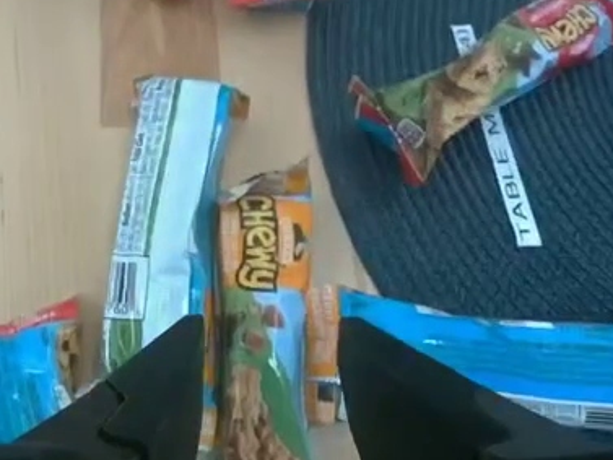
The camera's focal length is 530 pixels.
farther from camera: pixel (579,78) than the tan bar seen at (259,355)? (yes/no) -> yes
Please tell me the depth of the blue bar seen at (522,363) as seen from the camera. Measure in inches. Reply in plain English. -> The depth of the blue bar seen at (522,363) is 6.4 inches.
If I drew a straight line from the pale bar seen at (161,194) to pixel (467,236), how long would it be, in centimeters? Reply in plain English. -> The direct distance between the pale bar seen at (161,194) and pixel (467,236) works out to 10.7 centimeters.
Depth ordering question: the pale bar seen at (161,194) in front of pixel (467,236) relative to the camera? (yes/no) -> yes
